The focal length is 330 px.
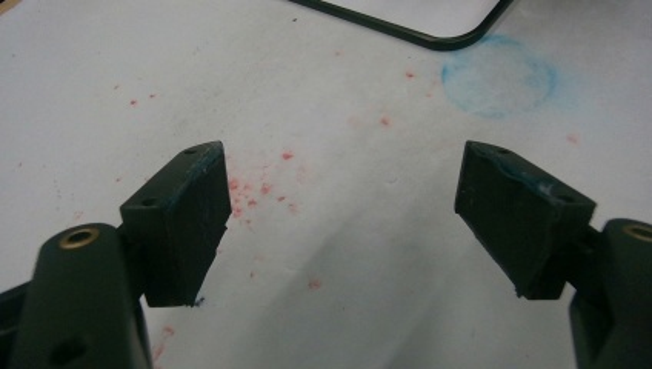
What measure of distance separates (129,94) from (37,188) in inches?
2.75

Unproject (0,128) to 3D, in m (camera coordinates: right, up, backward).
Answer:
(-0.206, 0.036, -0.210)

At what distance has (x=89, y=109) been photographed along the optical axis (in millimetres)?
199

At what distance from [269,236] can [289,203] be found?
1.5 centimetres

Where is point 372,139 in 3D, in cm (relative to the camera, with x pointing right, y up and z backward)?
(2.0, 2.0, -14.3)

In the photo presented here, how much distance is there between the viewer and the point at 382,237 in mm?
121

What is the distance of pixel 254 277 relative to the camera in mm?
125

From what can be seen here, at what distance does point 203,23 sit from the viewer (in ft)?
0.709

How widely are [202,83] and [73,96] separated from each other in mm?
94

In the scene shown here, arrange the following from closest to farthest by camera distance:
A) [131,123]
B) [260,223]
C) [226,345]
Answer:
[226,345] < [260,223] < [131,123]

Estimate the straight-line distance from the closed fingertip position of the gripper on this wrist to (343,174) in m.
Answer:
0.030

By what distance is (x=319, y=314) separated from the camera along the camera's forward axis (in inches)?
4.47

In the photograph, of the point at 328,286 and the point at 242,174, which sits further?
the point at 242,174

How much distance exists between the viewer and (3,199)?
17.7 cm

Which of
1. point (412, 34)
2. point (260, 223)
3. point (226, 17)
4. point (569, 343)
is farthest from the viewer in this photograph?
point (226, 17)

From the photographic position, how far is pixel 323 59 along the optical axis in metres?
0.174

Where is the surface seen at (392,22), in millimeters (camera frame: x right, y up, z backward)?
(34, 83, -170)

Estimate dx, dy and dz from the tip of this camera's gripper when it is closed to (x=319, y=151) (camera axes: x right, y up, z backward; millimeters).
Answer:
(-8, 10, -38)

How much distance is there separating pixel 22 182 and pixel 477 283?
229 mm

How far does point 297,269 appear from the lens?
0.402 ft

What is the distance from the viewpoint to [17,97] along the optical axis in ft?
0.736

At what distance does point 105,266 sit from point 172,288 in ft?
0.057

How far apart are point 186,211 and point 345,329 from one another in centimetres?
6.4

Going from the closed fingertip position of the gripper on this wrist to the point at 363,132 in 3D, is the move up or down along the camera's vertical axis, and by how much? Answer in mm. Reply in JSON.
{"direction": "up", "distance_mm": 18}

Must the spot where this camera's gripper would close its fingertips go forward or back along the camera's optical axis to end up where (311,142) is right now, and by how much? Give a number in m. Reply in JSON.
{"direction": "forward", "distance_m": 0.042}

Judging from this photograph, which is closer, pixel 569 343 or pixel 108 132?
pixel 569 343

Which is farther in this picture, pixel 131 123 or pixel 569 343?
pixel 131 123
